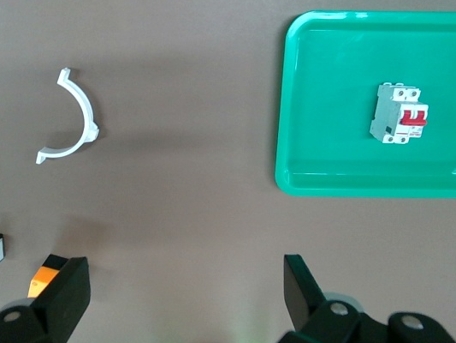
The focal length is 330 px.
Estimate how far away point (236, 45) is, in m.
0.46
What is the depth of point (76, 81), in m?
0.48
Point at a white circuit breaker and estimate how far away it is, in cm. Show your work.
Position in the image: (399, 122)
Edges: (375, 109), (426, 120)
Size in the image = sqrt((426 - 375)^2 + (120 - 109)^2) = 52 px
Physical size ≈ 6.6 cm
Distance = focal length * physical size / size in the image = 330 * 6.6 / 52 = 41.9 cm
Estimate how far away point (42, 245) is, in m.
0.57
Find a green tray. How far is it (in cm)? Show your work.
Position in the image: (340, 53)
Edges: (377, 196), (379, 12)
Size in the image = sqrt((379 - 377)^2 + (196 - 12)^2) = 184 px
Physical size ≈ 26.1 cm
Distance = focal length * physical size / size in the image = 330 * 26.1 / 184 = 46.8 cm
